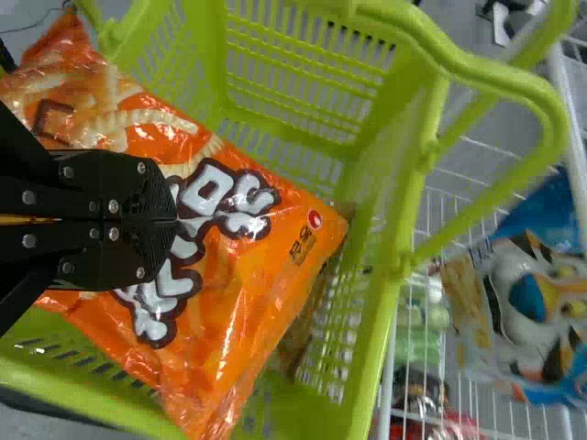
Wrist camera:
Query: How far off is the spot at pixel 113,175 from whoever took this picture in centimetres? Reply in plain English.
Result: About 13.1 centimetres from the camera.
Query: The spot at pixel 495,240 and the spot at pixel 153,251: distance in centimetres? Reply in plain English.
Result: Approximately 43.0 centimetres.
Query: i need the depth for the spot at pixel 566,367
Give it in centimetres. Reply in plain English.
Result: Estimated at 34.7 centimetres.
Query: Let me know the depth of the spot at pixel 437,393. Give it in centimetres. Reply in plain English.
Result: Around 66.1 centimetres.
